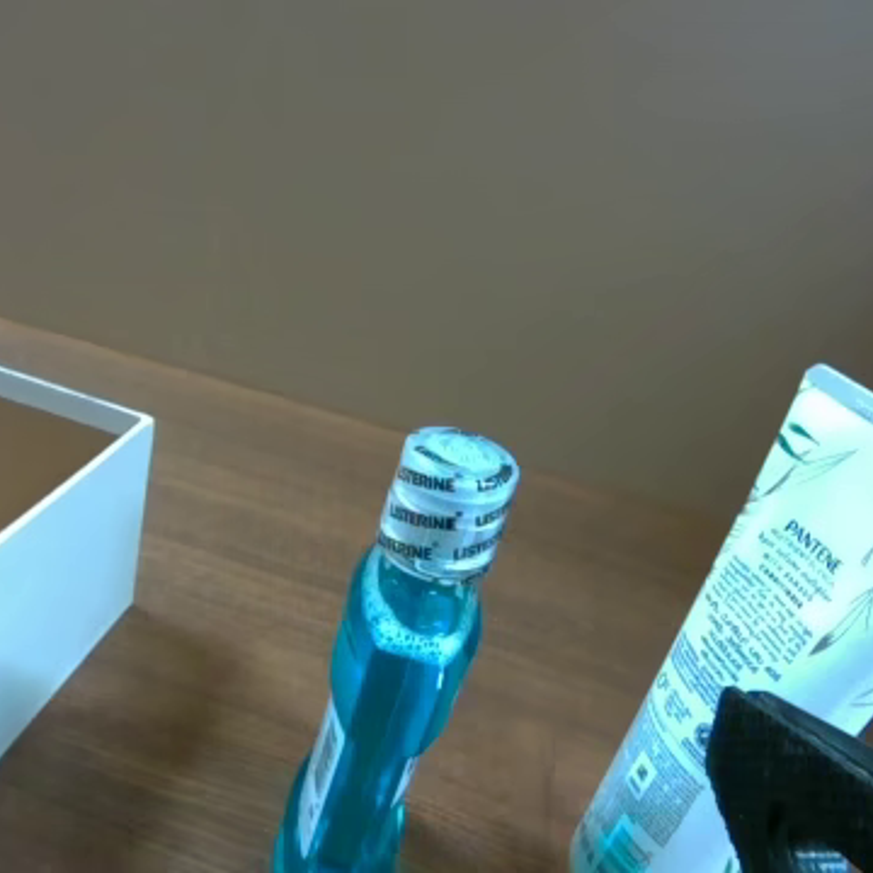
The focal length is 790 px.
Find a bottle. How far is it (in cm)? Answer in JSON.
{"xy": [420, 655], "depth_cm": 19.8}
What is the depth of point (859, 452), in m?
0.207
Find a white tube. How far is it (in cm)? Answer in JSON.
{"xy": [799, 634], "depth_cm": 20.6}
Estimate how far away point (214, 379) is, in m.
0.644
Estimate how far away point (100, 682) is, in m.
0.334
